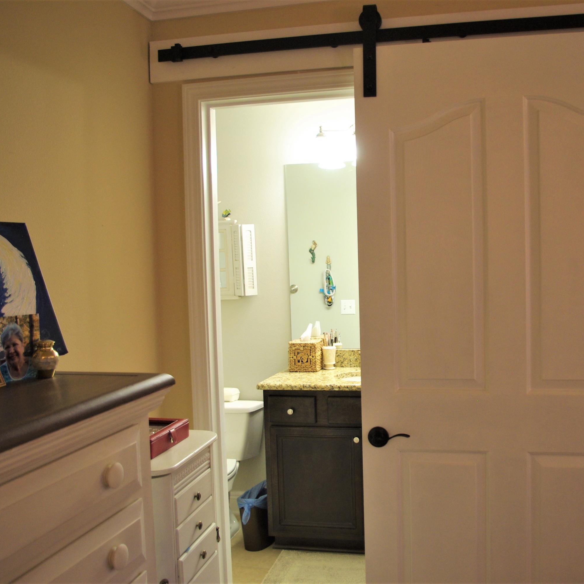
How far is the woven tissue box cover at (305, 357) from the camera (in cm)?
361.4
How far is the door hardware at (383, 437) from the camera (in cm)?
202.2
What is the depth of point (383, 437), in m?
1.992
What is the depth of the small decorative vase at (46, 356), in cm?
136.5
